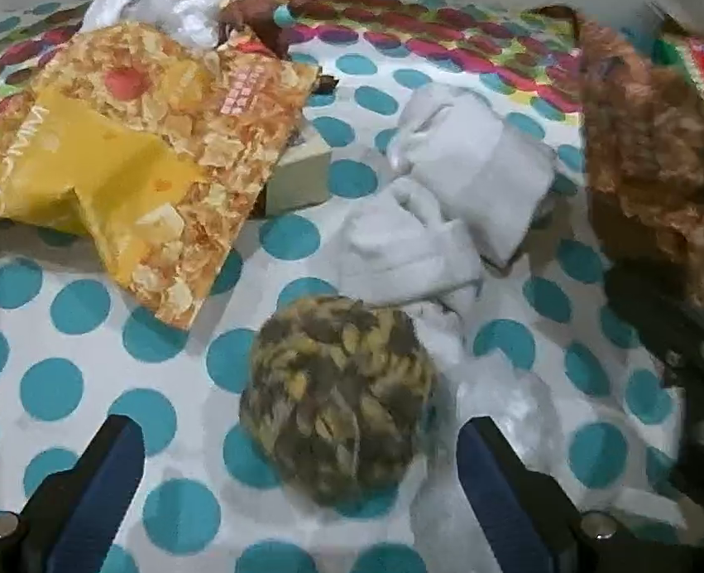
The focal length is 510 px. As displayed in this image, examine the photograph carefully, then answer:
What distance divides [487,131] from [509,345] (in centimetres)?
8.2

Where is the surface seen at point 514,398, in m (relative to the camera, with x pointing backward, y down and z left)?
(-0.136, 0.031, -0.046)

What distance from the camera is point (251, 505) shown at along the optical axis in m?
0.143

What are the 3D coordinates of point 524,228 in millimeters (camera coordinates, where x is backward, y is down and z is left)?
(-186, -22, -66)

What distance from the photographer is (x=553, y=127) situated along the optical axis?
0.907ft

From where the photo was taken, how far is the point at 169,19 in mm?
248

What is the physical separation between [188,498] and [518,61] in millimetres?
328

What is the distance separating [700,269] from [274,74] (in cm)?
17.1

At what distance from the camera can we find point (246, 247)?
0.197 meters

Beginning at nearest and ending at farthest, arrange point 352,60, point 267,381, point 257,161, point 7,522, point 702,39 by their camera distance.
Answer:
1. point 7,522
2. point 267,381
3. point 257,161
4. point 352,60
5. point 702,39

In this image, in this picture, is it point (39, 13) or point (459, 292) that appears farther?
point (39, 13)

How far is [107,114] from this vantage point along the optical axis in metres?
0.173

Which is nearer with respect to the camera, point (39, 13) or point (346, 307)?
point (346, 307)

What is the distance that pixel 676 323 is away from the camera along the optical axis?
0.412 ft

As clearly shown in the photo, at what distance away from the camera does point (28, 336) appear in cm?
16.0

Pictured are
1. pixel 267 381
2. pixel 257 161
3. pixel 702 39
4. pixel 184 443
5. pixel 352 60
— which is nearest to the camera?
pixel 267 381

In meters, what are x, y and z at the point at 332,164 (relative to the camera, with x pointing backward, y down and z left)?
(-0.230, -0.056, 0.008)

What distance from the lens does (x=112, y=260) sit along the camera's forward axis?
15.1 centimetres

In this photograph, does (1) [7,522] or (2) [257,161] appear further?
(2) [257,161]

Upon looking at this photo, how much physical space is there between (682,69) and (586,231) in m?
0.218

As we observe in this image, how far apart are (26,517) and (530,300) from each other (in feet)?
0.618

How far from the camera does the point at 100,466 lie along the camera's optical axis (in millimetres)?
86

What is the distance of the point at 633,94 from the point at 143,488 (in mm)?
181
